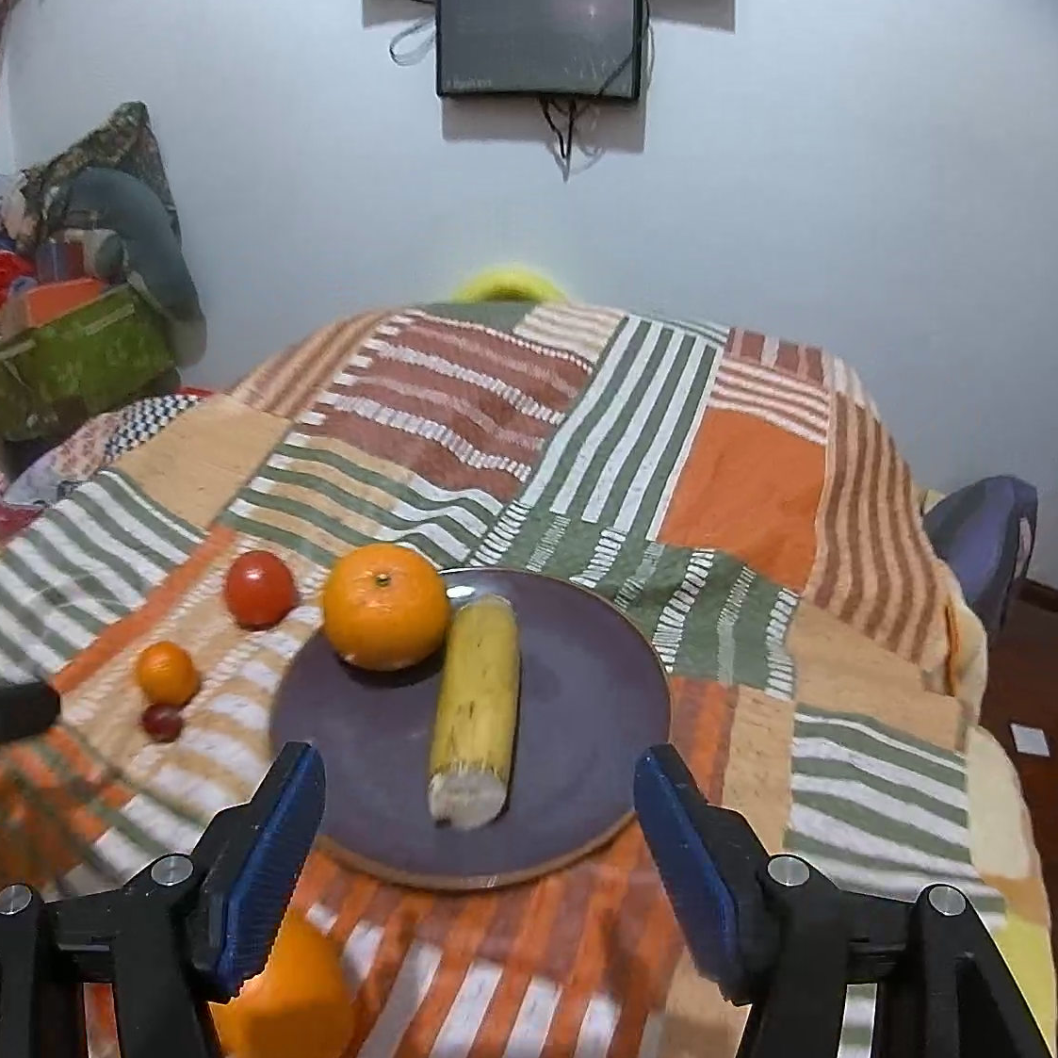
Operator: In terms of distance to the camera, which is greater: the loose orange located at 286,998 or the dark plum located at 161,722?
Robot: the dark plum
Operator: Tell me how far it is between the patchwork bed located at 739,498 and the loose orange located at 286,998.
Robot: 40.3 centimeters
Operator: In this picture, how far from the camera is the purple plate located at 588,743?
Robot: 25.8 centimeters
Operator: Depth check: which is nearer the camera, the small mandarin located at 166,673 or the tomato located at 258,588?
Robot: the small mandarin
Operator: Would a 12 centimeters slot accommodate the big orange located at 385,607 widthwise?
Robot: yes
